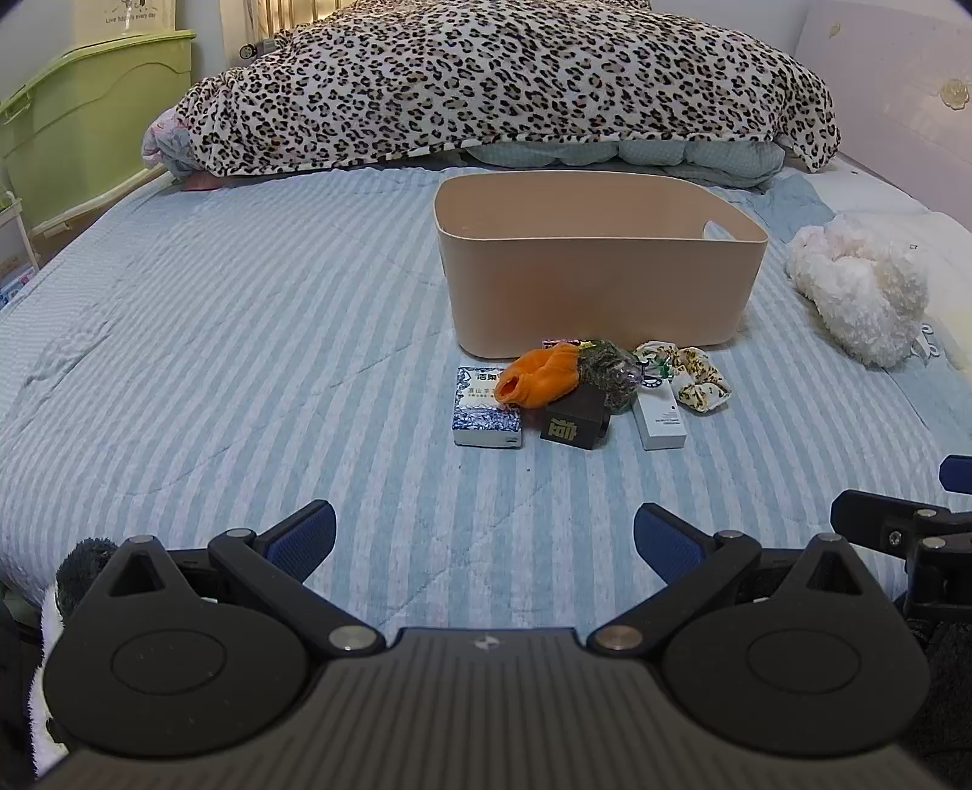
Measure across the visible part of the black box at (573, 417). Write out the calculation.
Physical size ≈ 4.4 cm
Opposite edges: (567, 445), (582, 383)
Apparent size = √((582 - 567)² + (445 - 383)²) = 64 px
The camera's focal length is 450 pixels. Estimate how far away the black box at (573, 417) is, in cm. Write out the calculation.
Distance from the camera = focal length · physical size / apparent size = 450 · 4.4 / 64 = 30.9 cm
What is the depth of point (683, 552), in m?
0.106
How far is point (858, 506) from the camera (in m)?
0.121
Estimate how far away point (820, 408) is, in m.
0.329
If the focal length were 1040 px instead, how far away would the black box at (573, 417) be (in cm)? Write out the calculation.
Distance from the camera = focal length · physical size / apparent size = 1040 · 4.4 / 64 = 71.5 cm
